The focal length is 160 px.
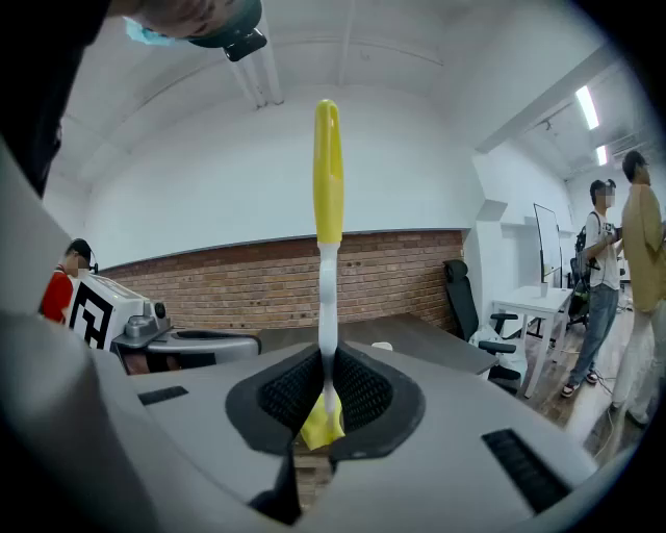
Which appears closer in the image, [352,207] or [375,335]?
[375,335]

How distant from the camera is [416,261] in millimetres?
1233

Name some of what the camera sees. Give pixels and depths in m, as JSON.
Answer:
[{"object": "brush", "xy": [328, 176], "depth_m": 0.083}]

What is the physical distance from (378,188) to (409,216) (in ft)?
1.018

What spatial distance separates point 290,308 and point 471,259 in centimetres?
164.9

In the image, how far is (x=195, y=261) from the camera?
3.669 ft

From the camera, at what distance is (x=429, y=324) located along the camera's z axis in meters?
0.918

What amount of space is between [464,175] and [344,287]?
4.944 ft

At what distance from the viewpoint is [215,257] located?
1134 millimetres

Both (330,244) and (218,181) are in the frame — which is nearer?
(330,244)

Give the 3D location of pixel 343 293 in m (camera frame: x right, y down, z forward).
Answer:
(0.090, 0.227, 1.190)

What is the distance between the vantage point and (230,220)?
39.53 inches

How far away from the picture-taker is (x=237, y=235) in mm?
1011

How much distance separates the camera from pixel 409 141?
1.100m

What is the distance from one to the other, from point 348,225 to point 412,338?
32.38 inches

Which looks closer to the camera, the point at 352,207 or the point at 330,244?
the point at 330,244

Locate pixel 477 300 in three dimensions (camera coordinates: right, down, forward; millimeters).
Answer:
(1305, 332, 1100)

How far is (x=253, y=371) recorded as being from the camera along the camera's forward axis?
63 millimetres
